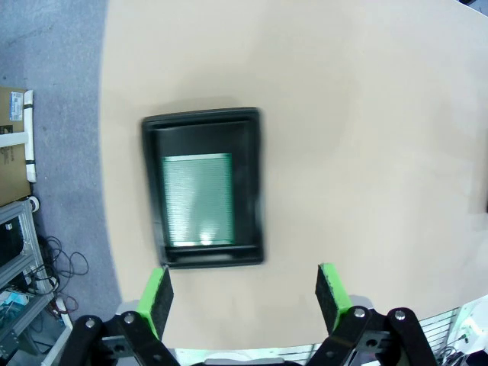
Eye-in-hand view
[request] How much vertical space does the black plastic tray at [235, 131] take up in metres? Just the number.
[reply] 0.033
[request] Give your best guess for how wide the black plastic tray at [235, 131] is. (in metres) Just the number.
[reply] 0.128
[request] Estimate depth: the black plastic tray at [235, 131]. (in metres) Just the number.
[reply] 0.318
